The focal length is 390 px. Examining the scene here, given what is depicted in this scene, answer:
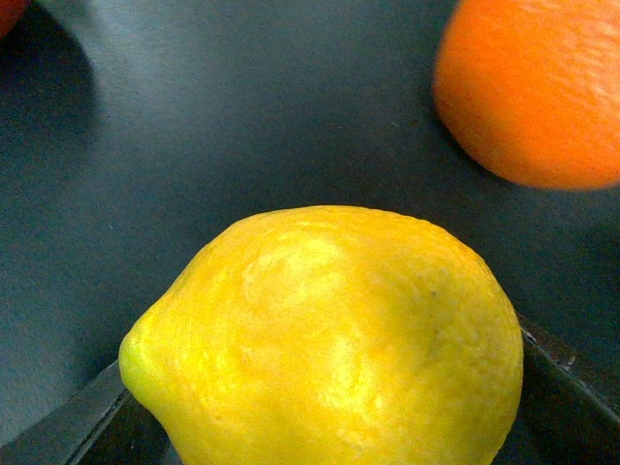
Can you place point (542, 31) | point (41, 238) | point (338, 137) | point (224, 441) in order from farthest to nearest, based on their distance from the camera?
point (338, 137) > point (41, 238) > point (542, 31) > point (224, 441)

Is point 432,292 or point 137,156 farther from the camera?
point 137,156

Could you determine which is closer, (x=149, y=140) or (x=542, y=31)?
(x=542, y=31)

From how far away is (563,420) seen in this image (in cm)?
7.4

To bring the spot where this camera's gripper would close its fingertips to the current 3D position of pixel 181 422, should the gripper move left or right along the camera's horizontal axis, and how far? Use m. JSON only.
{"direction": "left", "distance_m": 0.029}

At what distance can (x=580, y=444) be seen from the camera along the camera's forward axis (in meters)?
0.07

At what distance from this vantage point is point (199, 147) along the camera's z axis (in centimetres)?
14.0

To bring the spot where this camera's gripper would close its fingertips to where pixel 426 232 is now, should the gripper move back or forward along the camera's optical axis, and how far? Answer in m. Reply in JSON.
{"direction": "back", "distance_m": 0.026}

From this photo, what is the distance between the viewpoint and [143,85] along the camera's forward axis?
0.14 metres

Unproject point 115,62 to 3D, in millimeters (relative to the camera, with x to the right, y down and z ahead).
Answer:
(-72, -64, 141)

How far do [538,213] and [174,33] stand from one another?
0.16 metres

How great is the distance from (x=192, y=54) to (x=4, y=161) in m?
0.07

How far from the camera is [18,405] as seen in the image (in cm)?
10.4

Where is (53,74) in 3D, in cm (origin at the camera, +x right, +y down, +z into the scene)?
(-9.0, -5.7, 13.4)

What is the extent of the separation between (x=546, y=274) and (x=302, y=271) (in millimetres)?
129

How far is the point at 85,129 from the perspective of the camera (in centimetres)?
13.1

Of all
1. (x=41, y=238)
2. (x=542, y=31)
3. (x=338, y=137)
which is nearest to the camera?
(x=542, y=31)

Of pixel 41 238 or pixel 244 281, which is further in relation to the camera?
pixel 41 238

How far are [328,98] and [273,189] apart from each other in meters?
0.05

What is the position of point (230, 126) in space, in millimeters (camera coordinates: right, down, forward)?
(-30, -42, 145)

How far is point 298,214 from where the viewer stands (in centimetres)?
7.4

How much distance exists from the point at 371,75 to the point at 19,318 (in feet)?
0.50

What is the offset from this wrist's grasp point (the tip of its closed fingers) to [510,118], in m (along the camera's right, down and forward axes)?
(0.047, -0.055, 0.006)

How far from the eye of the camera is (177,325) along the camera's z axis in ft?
0.22

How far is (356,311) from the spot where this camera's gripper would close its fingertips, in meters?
0.04

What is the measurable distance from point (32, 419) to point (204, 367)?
0.255 feet

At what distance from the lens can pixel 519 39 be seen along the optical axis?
95 mm
